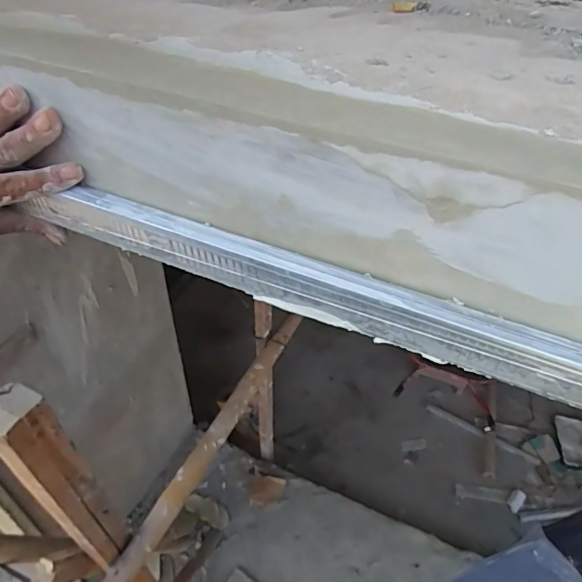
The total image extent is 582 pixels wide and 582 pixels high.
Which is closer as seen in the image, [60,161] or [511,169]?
[511,169]

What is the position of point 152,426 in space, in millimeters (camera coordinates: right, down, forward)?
(-697, 679, 2438)

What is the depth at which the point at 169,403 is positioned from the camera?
253.5 centimetres

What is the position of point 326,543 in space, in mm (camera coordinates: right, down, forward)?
(184, 1228, 2332)

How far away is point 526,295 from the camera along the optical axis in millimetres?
233

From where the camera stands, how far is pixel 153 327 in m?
2.166

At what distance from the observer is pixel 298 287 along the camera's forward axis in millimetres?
282

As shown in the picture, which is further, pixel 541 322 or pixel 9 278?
pixel 9 278

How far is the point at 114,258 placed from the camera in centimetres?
161.8

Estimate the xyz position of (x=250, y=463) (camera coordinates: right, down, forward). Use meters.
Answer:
(-0.212, 0.933, 2.601)

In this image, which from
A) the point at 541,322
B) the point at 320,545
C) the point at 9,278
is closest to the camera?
the point at 541,322

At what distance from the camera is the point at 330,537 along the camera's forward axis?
2343mm

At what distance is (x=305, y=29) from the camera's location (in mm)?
379

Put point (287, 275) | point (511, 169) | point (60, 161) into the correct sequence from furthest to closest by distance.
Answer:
point (60, 161) > point (287, 275) > point (511, 169)

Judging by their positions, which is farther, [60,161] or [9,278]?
[9,278]

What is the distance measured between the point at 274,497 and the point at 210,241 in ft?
7.961

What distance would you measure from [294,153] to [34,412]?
2.798 feet

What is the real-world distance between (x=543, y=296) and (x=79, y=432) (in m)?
1.944

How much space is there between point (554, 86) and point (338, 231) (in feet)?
0.658

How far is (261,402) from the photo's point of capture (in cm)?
235.6

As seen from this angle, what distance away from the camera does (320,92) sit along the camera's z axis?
0.267 metres

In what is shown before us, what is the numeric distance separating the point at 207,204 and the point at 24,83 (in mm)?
140

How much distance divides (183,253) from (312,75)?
0.149 m
